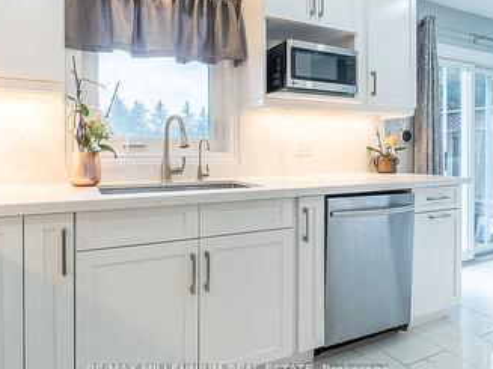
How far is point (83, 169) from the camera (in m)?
1.808
